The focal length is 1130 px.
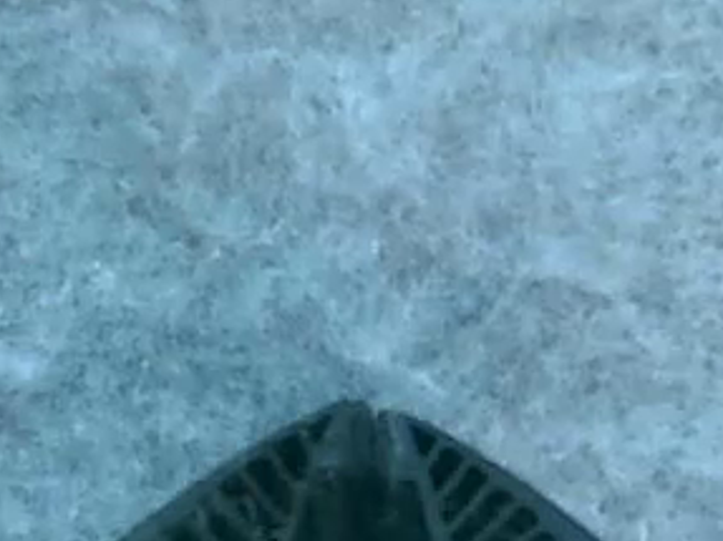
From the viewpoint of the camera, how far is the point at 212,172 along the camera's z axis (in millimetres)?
149

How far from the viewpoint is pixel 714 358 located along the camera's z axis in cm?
13.3

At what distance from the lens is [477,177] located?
0.464ft

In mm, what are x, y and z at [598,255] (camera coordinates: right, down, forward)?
(29, -2, 137)

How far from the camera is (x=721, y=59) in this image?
0.449 feet

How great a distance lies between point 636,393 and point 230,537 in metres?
0.053

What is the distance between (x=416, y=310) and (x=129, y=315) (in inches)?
1.48

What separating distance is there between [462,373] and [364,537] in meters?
0.028

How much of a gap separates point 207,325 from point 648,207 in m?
0.057

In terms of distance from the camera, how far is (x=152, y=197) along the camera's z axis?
0.151 metres

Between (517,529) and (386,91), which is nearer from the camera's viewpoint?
(517,529)

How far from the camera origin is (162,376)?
14.7cm

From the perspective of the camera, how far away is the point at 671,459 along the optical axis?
0.132 meters

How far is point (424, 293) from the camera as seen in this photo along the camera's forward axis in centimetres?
14.1

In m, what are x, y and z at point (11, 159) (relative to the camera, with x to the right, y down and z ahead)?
(-0.047, -0.015, 0.156)

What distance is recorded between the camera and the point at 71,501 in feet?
0.484

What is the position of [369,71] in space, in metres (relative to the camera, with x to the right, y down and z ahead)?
(0.001, -0.026, 0.146)

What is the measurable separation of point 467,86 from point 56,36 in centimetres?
5.7

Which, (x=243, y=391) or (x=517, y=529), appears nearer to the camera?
(x=517, y=529)

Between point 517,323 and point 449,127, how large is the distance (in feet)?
0.087
